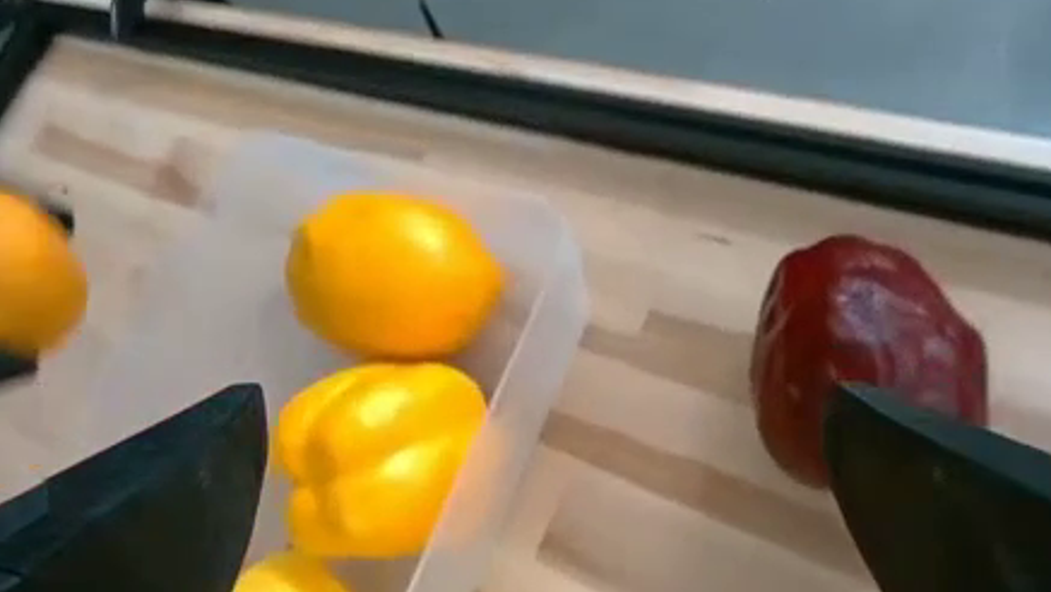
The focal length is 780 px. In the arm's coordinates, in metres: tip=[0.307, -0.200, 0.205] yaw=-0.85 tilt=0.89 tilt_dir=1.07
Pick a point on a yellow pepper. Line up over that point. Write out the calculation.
Yellow pepper: pixel (378, 453)
Going straight down, the gripper lands at: (737, 575)
Error right in the picture ≈ -0.106 m
Error up in the picture ≈ 0.036 m
Picture right, in the arm's axes = (cos(yaw), sin(yaw)) = (cos(-0.85), sin(-0.85)) = (0.660, -0.751)
Picture up, in the arm's axes = (-sin(yaw), cos(yaw)) = (0.751, 0.660)
Move = error right × picture right + error up × picture up = -0.106 × (0.660, -0.751) + 0.036 × (0.751, 0.660) = (-0.043, 0.103) m
Goal = tip + move = (0.307, -0.200) + (-0.043, 0.103) = (0.264, -0.097) m
Distance to move = √((-0.043)² + 0.103²) = 0.112 m
Lined up before the move (within 0.02 m)? 0.112 ≥ 0.02, so no
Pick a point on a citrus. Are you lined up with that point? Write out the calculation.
Citrus: pixel (395, 268)
Going straight down, the gripper lands at: (737, 575)
Error right in the picture ≈ -0.109 m
Error up in the picture ≈ 0.113 m
Picture right, in the arm's axes = (cos(yaw), sin(yaw)) = (cos(-0.85), sin(-0.85)) = (0.660, -0.751)
Picture up, in the arm's axes = (-sin(yaw), cos(yaw)) = (0.751, 0.660)
Move = error right × picture right + error up × picture up = -0.109 × (0.660, -0.751) + 0.113 × (0.751, 0.660) = (0.013, 0.156) m
Goal = tip + move = (0.307, -0.200) + (0.013, 0.156) = (0.320, -0.044) m
Distance to move = √(0.013² + 0.156²) = 0.157 m
Lined up (within 0.02 m)? 0.157 ≥ 0.02, so no
